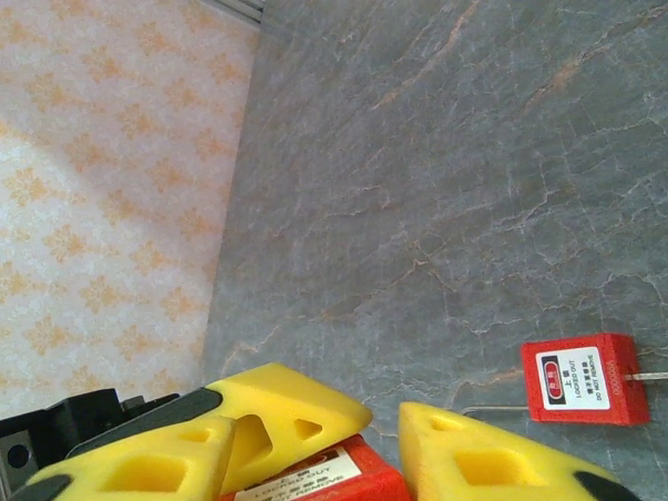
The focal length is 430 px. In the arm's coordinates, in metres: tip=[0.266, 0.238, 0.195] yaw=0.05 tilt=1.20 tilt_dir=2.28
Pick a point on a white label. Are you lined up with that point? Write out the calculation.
White label: pixel (573, 382)
Where the gripper would land if lowered straight down: (355, 425)
Gap right in the picture ~ -0.027 m (measured in the arm's xy plane; from this camera angle, the point appears right of the landing spot)
Gap up in the picture ~ 0.019 m
Picture right, in the arm's axes = (cos(yaw), sin(yaw)) = (cos(0.05), sin(0.05)) = (0.999, 0.050)
Picture up, in the arm's axes = (-sin(yaw), cos(yaw)) = (-0.050, 0.999)
Move = gap right * picture right + gap up * picture up = -0.027 * (0.999, 0.050) + 0.019 * (-0.050, 0.999) = (-0.028, 0.018) m
Target = tip + move = (0.266, 0.238) + (-0.028, 0.018) = (0.238, 0.256) m
Length of the move = sqrt((-0.028)**2 + 0.018**2) = 0.033 m
Lined up (within 0.02 m)? 0.033 >= 0.02, so no
